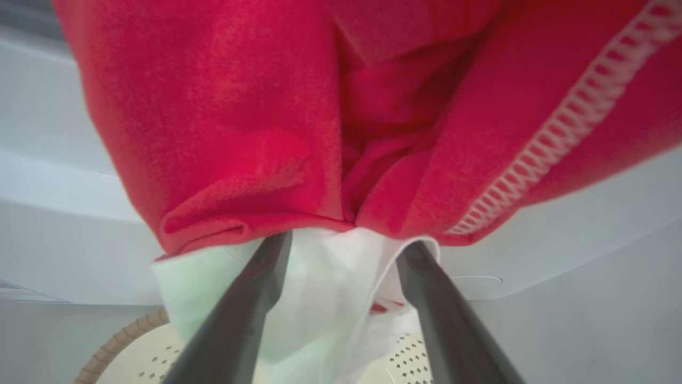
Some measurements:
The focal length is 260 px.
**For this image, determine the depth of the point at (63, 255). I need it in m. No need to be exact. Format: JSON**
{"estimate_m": 0.17}

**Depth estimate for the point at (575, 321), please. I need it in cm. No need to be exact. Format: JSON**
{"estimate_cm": 38}

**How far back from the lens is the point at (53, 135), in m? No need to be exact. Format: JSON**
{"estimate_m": 0.11}

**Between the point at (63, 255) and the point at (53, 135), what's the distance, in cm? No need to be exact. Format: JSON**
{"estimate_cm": 11}

